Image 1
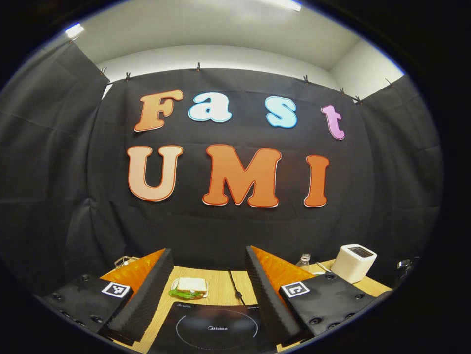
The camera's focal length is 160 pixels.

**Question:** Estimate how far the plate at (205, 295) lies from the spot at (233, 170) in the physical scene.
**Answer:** 0.612 meters.

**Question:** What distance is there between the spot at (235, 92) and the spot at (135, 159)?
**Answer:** 0.764 meters.

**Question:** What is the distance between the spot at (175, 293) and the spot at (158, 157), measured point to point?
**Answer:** 0.695 meters.

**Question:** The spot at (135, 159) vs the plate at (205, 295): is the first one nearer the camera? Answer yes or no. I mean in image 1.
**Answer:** No.

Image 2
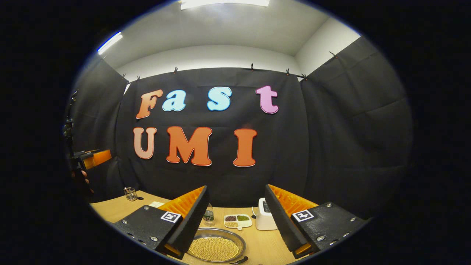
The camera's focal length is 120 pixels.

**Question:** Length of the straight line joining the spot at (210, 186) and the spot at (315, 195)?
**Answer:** 0.779 meters.

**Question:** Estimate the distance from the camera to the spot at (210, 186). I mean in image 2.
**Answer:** 0.783 meters.

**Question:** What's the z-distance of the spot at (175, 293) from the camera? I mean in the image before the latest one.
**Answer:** 0.371 meters.

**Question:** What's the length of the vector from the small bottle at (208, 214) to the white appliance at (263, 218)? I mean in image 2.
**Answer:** 0.260 meters.

